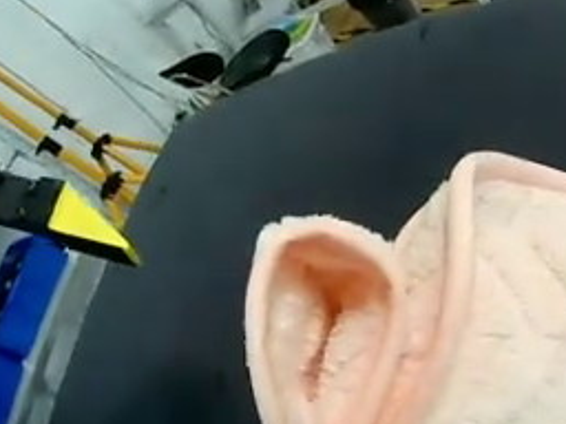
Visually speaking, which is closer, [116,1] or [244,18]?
[116,1]

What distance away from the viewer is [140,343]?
0.426 meters

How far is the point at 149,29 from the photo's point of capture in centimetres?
218.4

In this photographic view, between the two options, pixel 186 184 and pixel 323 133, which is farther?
pixel 186 184

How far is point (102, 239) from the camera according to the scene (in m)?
0.172

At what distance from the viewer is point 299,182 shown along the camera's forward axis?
0.390 m

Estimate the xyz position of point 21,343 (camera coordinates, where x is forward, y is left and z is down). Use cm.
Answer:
(138.6, 91.7, 39.6)

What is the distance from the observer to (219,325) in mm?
354

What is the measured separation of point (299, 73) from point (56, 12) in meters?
1.910

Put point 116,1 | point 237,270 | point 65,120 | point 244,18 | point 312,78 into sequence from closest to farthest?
1. point 237,270
2. point 312,78
3. point 65,120
4. point 116,1
5. point 244,18

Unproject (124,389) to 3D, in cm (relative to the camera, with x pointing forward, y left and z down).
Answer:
(40.3, 15.4, 16.1)

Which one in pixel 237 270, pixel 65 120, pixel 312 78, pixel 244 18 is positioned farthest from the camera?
pixel 244 18

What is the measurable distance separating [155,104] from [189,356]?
2.031 metres

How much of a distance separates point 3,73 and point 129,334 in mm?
1712

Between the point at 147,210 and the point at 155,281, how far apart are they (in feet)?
0.499

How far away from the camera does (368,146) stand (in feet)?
1.171

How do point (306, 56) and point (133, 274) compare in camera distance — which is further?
point (306, 56)

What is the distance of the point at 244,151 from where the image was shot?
49.1 centimetres

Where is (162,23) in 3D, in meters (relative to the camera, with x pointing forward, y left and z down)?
(2.223, 0.620, -0.999)

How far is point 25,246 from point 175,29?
1330mm

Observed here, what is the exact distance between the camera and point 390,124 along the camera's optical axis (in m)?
0.356

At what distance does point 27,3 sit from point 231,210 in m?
2.012

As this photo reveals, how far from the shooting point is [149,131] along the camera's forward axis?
2.164 m
